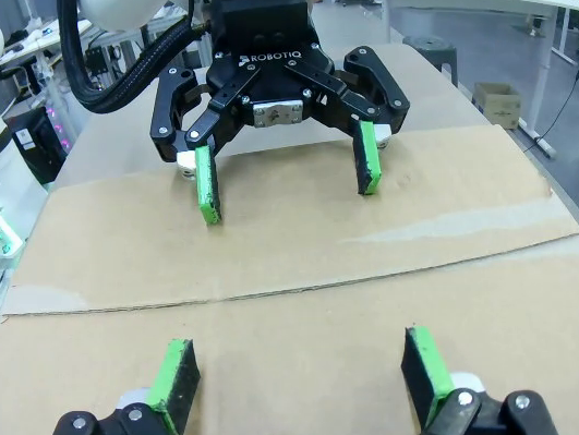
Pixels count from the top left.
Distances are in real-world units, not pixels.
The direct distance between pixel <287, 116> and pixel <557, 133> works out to 2.4 m.
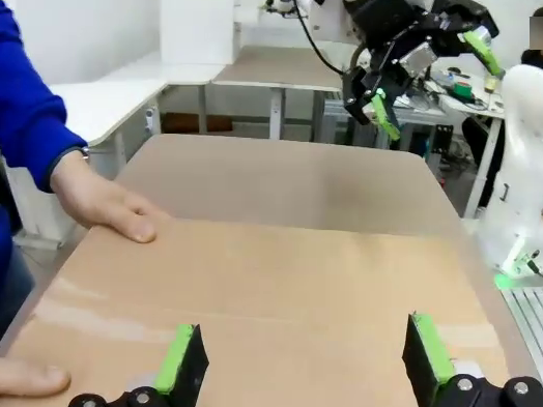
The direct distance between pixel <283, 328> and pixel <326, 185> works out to 0.4 m.
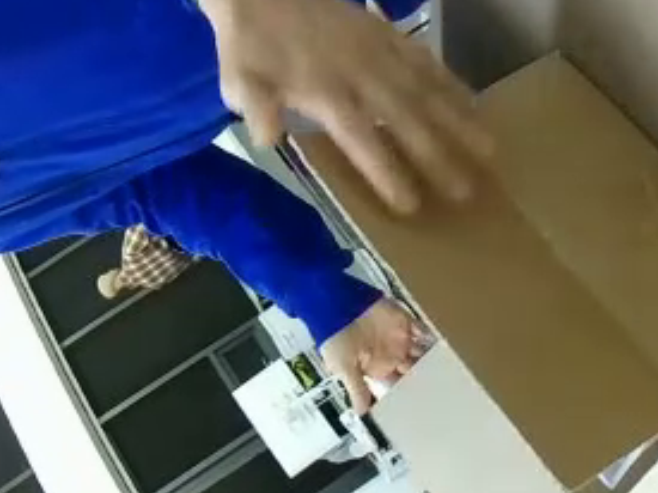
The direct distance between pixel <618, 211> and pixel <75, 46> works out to 0.4 m.
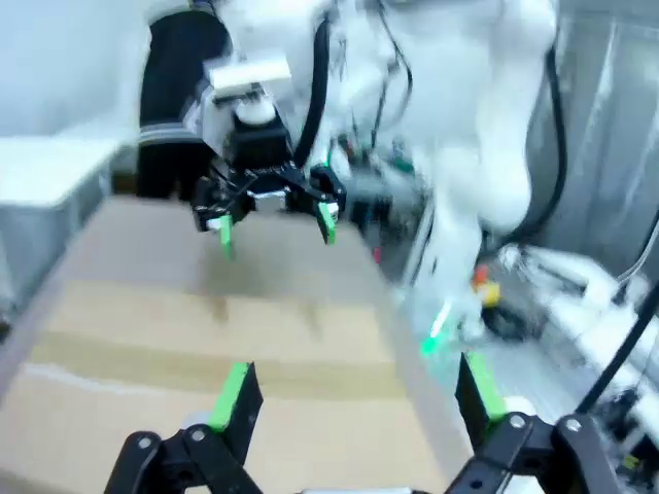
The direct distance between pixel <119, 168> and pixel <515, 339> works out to 3.1 m.
